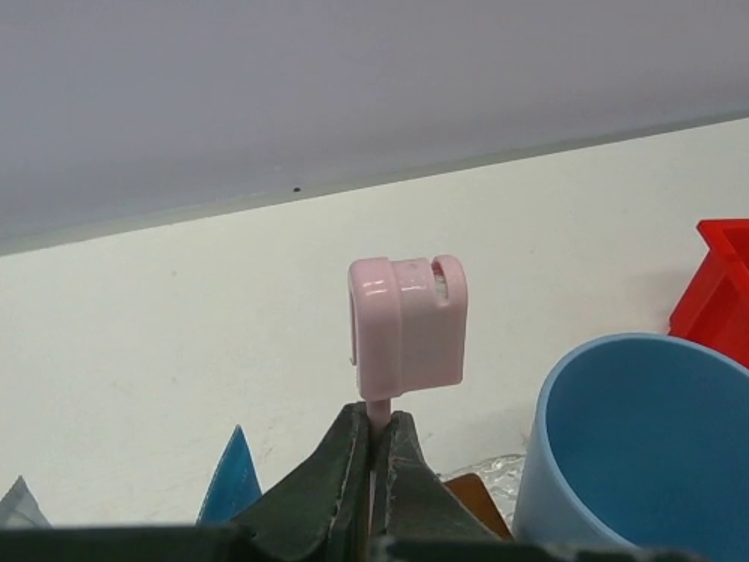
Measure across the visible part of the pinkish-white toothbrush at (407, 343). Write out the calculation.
True size ≈ 2.2 cm
Edges: (352, 346), (464, 341)
Size in the image = √((464 − 352)² + (346 − 341)²) = 112 px
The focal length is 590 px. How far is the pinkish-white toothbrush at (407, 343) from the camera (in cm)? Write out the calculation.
Distance from the camera = focal length × true size ÷ size in the image = 590 × 2.2 ÷ 112 = 11.6 cm
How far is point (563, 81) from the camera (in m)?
0.53
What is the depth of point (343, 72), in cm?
44.6
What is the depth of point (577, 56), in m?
0.51
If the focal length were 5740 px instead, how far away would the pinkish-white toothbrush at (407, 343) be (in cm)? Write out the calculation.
Distance from the camera = focal length × true size ÷ size in the image = 5740 × 2.2 ÷ 112 = 112.8 cm
